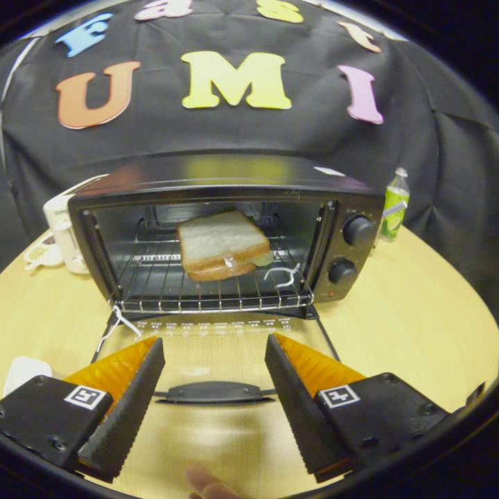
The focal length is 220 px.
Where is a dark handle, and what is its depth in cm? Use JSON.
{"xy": [214, 393], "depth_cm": 18.9}
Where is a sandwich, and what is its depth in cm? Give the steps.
Location: (222, 244)
Edge pixels: (181, 255), (265, 236)
Span in pixels = sqrt((265 - 181)^2 + (255 - 236)^2) = 86 px
Physical span ≈ 10.6 cm
Depth = focal length * physical span / span in pixels = 220 * 10.6 / 86 = 27.1 cm
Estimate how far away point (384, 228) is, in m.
0.433
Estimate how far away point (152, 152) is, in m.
0.629
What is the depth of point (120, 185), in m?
0.204
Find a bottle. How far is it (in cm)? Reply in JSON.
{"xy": [393, 197], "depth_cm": 38.1}
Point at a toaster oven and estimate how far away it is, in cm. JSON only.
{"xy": [224, 181], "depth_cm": 19.2}
